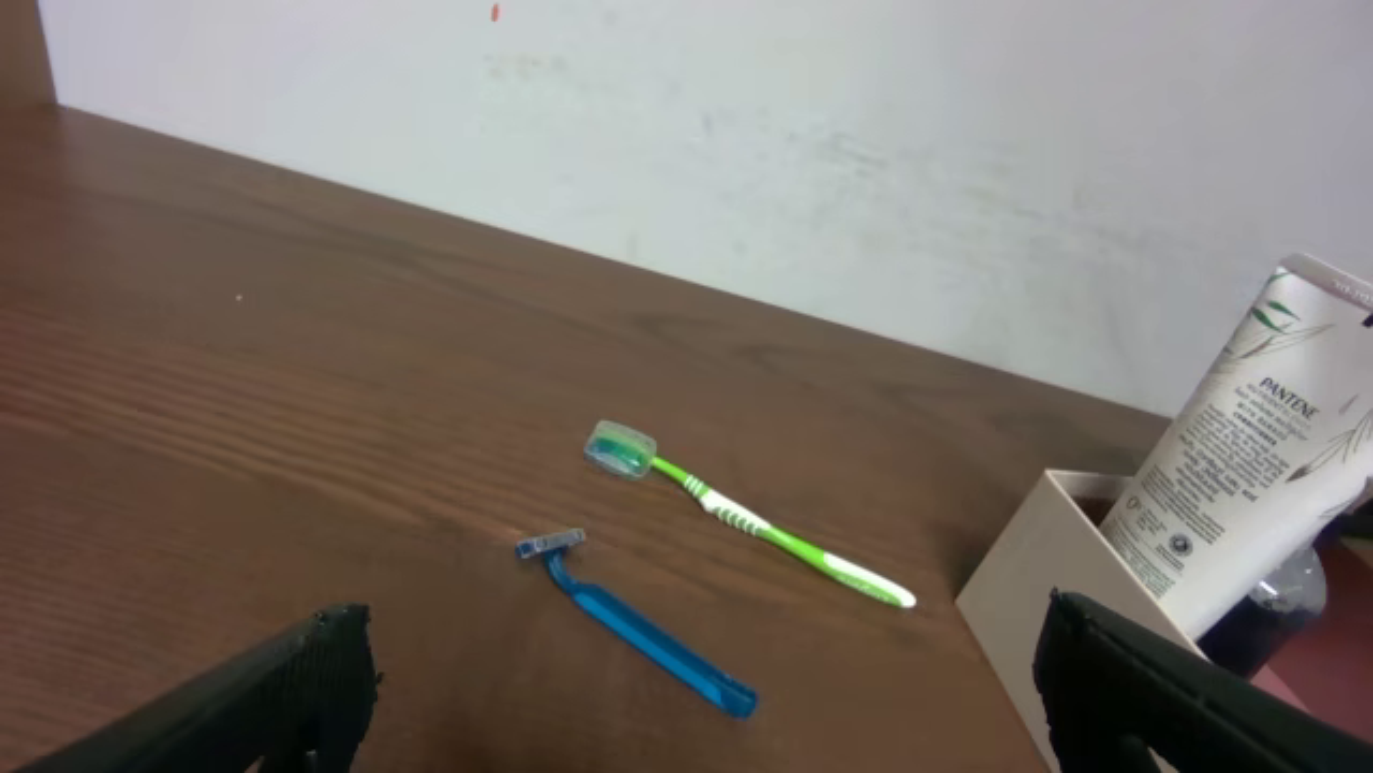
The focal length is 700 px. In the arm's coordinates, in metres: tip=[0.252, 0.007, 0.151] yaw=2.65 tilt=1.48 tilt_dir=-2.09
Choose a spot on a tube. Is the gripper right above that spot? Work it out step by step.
Tube: pixel (1258, 462)
Where the gripper would land: below the picture
Gap right in the picture ≈ 0.208 m
Gap up in the picture ≈ 0.128 m
Picture right, in the arm's axes = (cos(yaw), sin(yaw)) = (cos(2.65), sin(2.65)) = (-0.882, 0.472)
Picture up, in the arm's axes = (-sin(yaw), cos(yaw)) = (-0.472, -0.882)
Move = gap right * picture right + gap up * picture up = 0.208 * (-0.882, 0.472) + 0.128 * (-0.472, -0.882) = (-0.244, -0.015) m
New position = tip + move = (0.252, 0.007) + (-0.244, -0.015) = (0.008, -0.008) m
Length of the move = sqrt((-0.244)^2 + (-0.015)^2) = 0.244 m
Lined up (within 0.02 m)? 0.244 >= 0.02, so no
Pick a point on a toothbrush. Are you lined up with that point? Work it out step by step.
Toothbrush: pixel (743, 516)
Where the gripper would land: below the picture
Gap right in the picture ≈ 0.075 m
Gap up in the picture ≈ 0.212 m
Picture right, in the arm's axes = (cos(yaw), sin(yaw)) = (cos(2.65), sin(2.65)) = (-0.882, 0.472)
Picture up, in the arm's axes = (-sin(yaw), cos(yaw)) = (-0.472, -0.882)
Move = gap right * picture right + gap up * picture up = 0.075 * (-0.882, 0.472) + 0.212 * (-0.472, -0.882) = (-0.166, -0.152) m
New position = tip + move = (0.252, 0.007) + (-0.166, -0.152) = (0.086, -0.145) m
Length of the move = sqrt((-0.166)^2 + (-0.152)^2) = 0.225 m
Lined up (within 0.02 m)? 0.225 >= 0.02, so no
